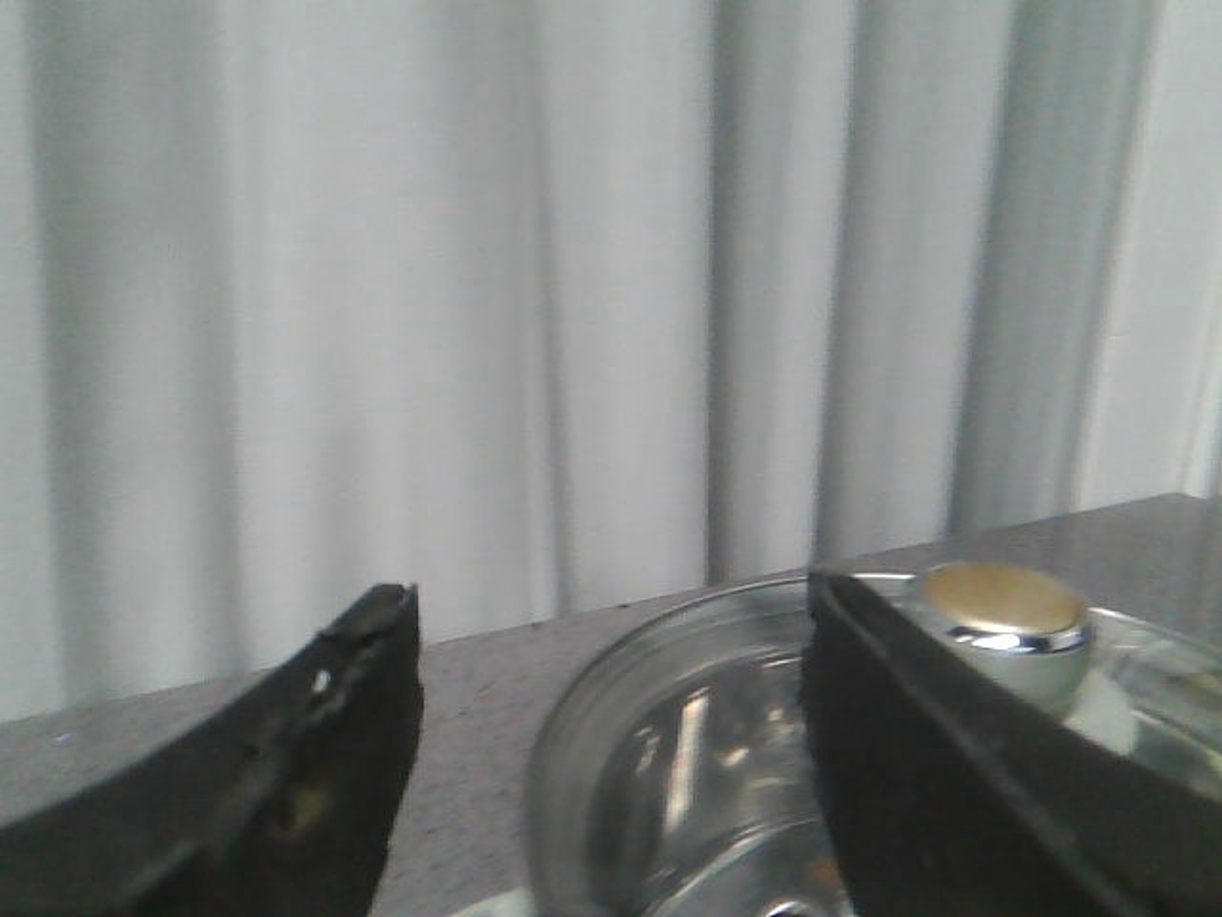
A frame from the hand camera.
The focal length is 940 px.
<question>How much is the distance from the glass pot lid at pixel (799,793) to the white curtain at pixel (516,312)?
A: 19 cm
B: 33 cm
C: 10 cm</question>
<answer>B: 33 cm</answer>
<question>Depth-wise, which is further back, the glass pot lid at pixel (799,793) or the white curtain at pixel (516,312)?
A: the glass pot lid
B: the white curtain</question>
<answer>B: the white curtain</answer>
